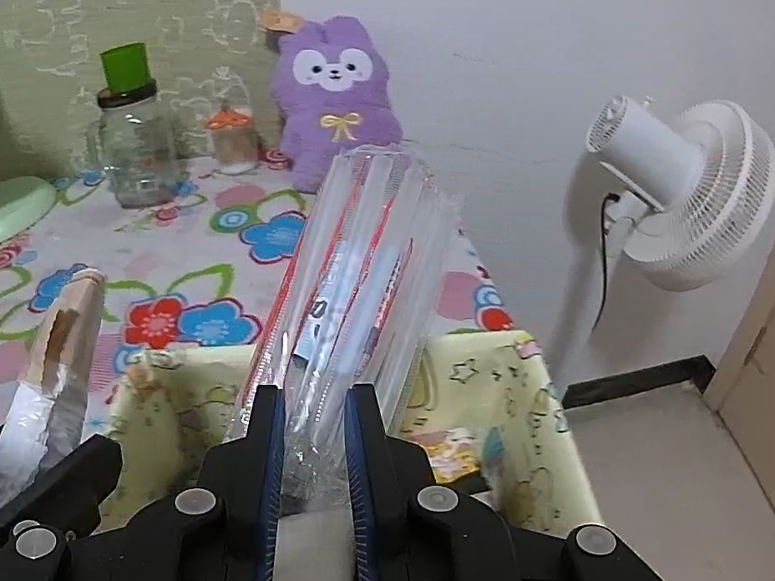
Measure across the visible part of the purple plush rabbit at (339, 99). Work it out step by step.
Physical size: about 12.3 cm
Edge pixels: (282, 113), (386, 88)
Apparent size = sqrt((386 - 282)^2 + (113 - 88)^2) = 107 px
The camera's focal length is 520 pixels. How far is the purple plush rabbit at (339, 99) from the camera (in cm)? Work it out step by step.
Distance from the camera = focal length * physical size / apparent size = 520 * 12.3 / 107 = 59.8 cm
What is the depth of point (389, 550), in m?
0.070
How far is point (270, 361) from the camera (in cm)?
13.7
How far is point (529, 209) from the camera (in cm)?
77.9
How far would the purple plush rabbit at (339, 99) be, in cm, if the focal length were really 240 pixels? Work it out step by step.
Distance from the camera = focal length * physical size / apparent size = 240 * 12.3 / 107 = 27.6 cm
